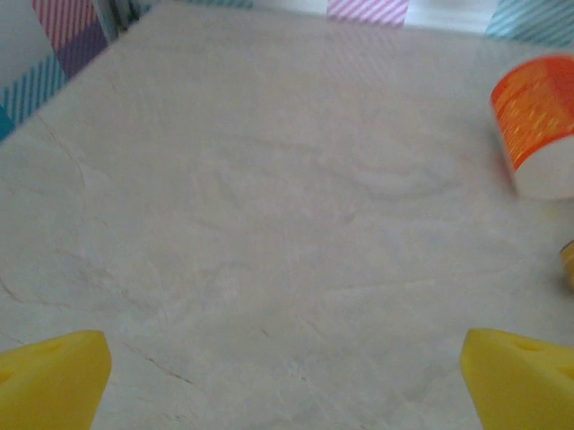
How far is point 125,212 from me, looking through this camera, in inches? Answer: 8.5 inches.
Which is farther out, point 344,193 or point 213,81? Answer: Point 213,81.
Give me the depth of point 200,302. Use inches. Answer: 7.1 inches.
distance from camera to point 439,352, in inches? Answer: 6.6 inches.
